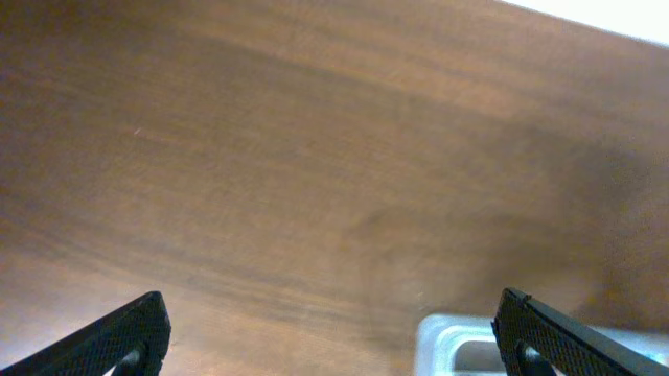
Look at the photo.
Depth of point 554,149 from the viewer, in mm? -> 389 millimetres
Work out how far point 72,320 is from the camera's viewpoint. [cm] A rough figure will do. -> 34 centimetres
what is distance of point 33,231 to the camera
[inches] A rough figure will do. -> 14 inches
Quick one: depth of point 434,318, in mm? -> 356 millimetres
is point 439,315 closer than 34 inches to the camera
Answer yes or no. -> yes
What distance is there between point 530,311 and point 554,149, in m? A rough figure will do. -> 0.38 metres
